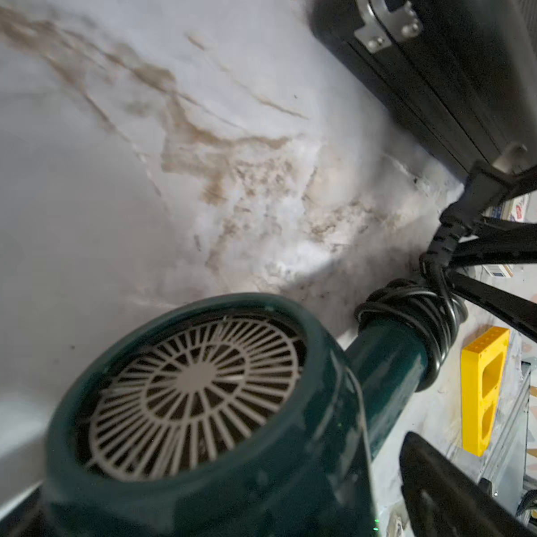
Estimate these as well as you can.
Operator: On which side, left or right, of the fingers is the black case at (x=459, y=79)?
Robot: Right
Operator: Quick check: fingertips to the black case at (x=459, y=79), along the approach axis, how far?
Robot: About 9.4 centimeters
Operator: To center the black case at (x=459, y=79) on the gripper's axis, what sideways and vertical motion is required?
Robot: Right 9.0 centimeters; up 10.2 centimeters
